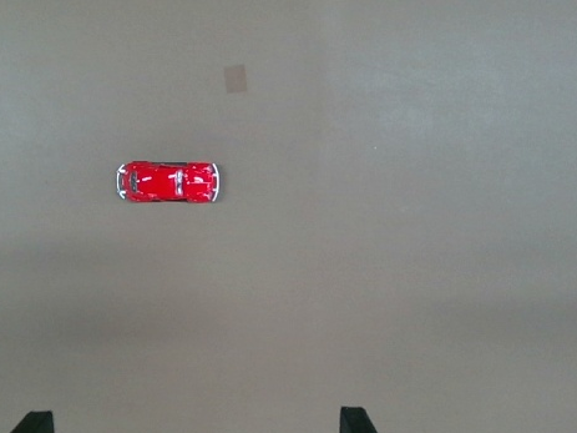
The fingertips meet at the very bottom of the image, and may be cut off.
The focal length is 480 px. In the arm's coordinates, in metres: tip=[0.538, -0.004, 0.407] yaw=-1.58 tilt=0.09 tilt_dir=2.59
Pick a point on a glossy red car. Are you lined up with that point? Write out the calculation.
Glossy red car: pixel (142, 180)
Spot straight below the gripper: (238, 229)
Gap right in the picture: about -0.107 m
Gap up in the picture: about 0.060 m
Picture right, in the arm's axes = (cos(yaw), sin(yaw)) = (cos(-1.58), sin(-1.58)) = (-0.009, -1.000)
Picture up, in the arm's axes = (-sin(yaw), cos(yaw)) = (1.000, -0.009)
Move = gap right * picture right + gap up * picture up = -0.107 * (-0.009, -1.000) + 0.060 * (1.000, -0.009) = (0.061, 0.106) m
Target = tip + move = (0.538, -0.004) + (0.061, 0.106) = (0.599, 0.102) m
Distance to move = sqrt(0.061^2 + 0.106^2) = 0.122 m
Lined up (within 0.02 m)? 0.122 >= 0.02, so no
